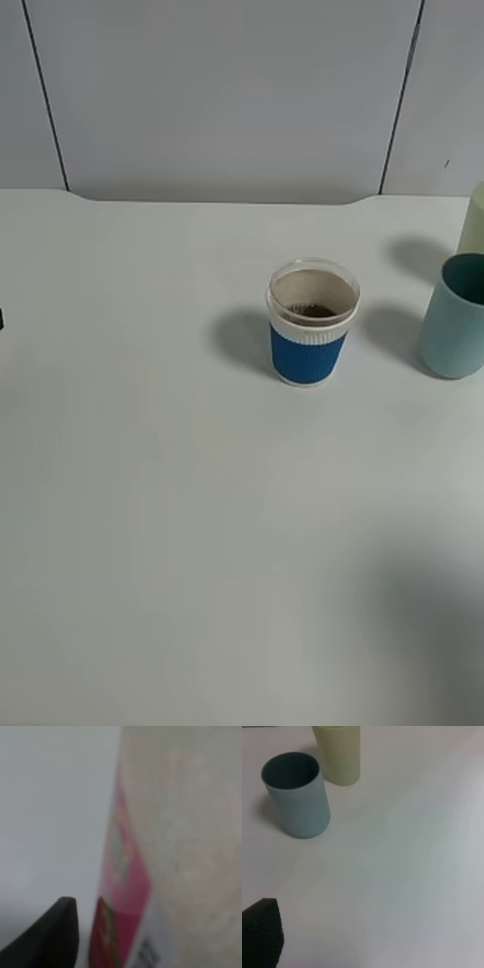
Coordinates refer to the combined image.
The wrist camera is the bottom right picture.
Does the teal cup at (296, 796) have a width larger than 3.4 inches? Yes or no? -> no
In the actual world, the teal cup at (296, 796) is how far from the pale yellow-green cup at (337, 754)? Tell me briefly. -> Estimated: 4.4 inches.
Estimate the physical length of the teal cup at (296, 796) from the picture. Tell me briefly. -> Probably 4.4 inches.
